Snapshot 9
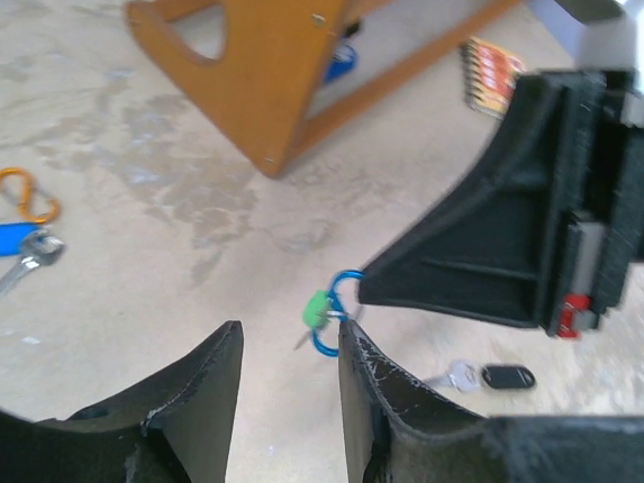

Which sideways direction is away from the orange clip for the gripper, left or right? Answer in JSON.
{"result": "right"}

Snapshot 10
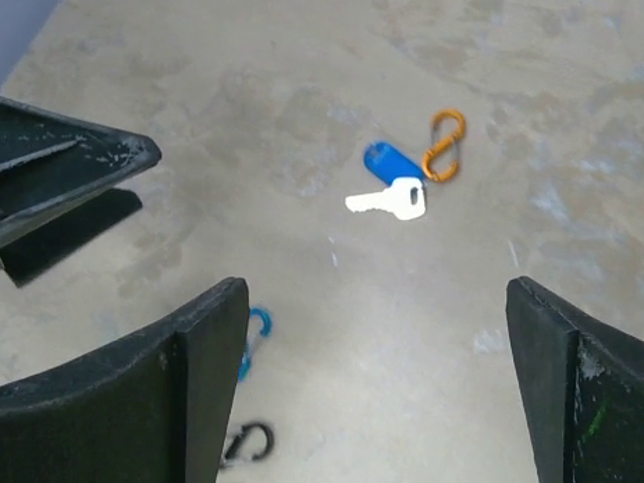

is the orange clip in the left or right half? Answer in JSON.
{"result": "right"}

